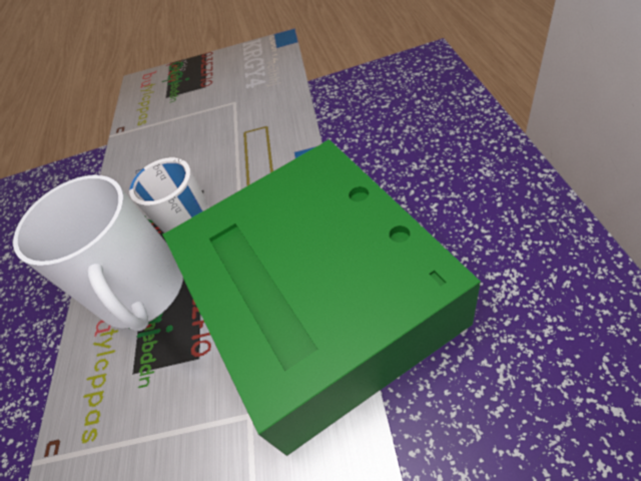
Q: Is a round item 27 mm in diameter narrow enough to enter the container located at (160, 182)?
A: Yep.
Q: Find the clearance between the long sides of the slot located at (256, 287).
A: 24 mm.
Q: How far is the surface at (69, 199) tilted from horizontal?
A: 90 degrees.
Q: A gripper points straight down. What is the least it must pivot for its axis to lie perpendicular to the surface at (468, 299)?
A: 90 degrees.
